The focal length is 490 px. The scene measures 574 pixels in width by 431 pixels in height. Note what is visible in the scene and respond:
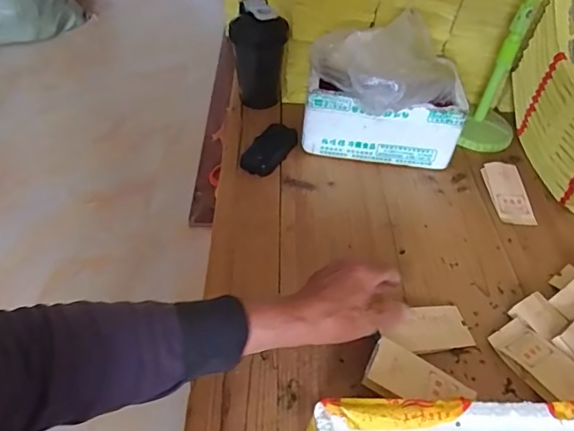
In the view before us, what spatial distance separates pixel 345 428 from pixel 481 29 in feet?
2.166

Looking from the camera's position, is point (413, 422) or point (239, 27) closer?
point (413, 422)

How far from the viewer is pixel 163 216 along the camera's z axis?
4.486 feet

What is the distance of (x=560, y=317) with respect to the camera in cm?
55.7

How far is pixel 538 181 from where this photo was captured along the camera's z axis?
75.8cm

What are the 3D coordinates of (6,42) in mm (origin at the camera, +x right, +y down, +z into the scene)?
(-1043, -642, 1834)

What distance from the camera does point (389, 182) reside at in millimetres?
723

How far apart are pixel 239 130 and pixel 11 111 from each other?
1.219m

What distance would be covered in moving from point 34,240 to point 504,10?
4.035 ft

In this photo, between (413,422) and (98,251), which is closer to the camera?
(413,422)

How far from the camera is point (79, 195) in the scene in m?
1.412

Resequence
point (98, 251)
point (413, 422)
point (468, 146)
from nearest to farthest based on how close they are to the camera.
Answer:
point (413, 422), point (468, 146), point (98, 251)

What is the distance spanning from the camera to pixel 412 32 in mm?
691

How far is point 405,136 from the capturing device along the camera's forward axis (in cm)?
70.8

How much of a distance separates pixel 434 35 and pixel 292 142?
290 mm

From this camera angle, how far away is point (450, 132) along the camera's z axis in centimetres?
69.5

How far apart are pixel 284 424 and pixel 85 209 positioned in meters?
1.105

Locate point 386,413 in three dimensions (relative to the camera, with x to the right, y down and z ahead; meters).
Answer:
(0.085, 0.169, 0.420)

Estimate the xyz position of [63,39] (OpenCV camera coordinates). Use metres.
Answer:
(-0.842, -0.665, 1.862)

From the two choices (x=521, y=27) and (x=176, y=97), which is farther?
(x=176, y=97)

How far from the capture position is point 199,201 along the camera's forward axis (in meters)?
1.374

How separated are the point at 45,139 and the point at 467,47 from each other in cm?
138.8

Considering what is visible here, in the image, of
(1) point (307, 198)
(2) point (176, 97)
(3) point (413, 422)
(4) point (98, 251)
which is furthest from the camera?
(2) point (176, 97)
